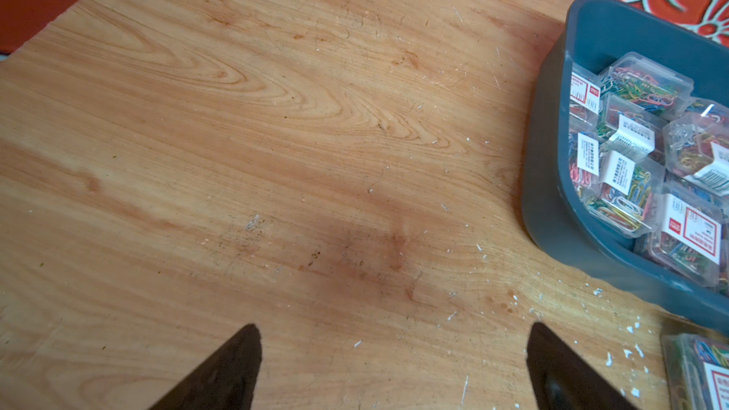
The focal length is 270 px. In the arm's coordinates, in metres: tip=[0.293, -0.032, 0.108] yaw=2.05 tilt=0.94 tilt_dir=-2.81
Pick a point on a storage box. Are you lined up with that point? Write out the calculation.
Storage box: pixel (547, 184)
Where the gripper would land, going straight down: (366, 333)
Error right in the image ≈ 0.110 m
Error up in the image ≈ 0.081 m
Image right, in the arm's axes = (cos(yaw), sin(yaw)) = (cos(2.05), sin(2.05)) = (-0.461, 0.887)
Image up, in the arm's axes = (-sin(yaw), cos(yaw)) = (-0.887, -0.461)
Move = error right × image right + error up × image up = 0.110 × (-0.461, 0.887) + 0.081 × (-0.887, -0.461) = (-0.123, 0.060) m
New position = tip + move = (0.293, -0.032) + (-0.123, 0.060) = (0.170, 0.028) m
Distance to move = √((-0.123)² + 0.060²) = 0.137 m
Lined up (within 0.02 m)? 0.137 ≥ 0.02, so no
